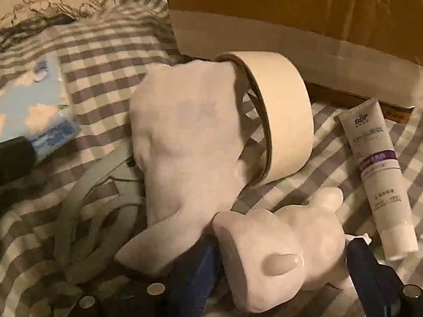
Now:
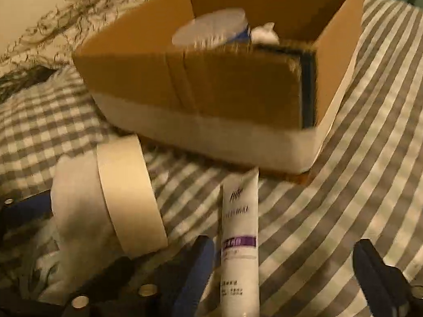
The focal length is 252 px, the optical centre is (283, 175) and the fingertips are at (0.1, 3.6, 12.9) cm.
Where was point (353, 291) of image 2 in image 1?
out of view
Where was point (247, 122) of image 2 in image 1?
[391, 54]
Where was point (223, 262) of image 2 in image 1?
[367, 178]
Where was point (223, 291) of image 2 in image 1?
[380, 203]
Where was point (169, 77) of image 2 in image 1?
[330, 0]
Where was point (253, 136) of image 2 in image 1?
[389, 67]
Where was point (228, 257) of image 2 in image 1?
[377, 171]
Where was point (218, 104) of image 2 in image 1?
[373, 33]
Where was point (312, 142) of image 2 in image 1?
out of view
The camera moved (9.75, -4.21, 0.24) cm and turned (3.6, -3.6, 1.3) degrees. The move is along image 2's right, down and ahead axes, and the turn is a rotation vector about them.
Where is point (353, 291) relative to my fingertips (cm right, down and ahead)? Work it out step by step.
Match in image 1: out of view, so can't triangulate
Depth by eye ≈ 13.2 cm
Right of the camera ≈ 4.0 cm
Down from the camera ≈ 6.8 cm
Offset = (right, down, depth) − fingertips = (4.0, 6.8, 13.2) − (0.1, 3.6, 12.9) = (3.9, 3.2, 0.3) cm
Between the fingers? no
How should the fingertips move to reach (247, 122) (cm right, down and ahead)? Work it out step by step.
Match in image 1: (391, 54)
Lens distortion: too large to triangulate
Depth by eye ≈ 13.7 cm
Right of the camera = (x − centre x) × depth / focal length = (247 − 283) × 13.7 / 252 = -2.0 cm
Down from the camera = (y − centre y) × depth / focal length = (122 − 175) × 13.7 / 252 = -2.9 cm
Offset = (right, down, depth) − fingertips = (-2.0, -2.9, 13.7) − (0.1, 3.6, 12.9) = (-2.1, -6.5, 0.8) cm
Between the fingers? no
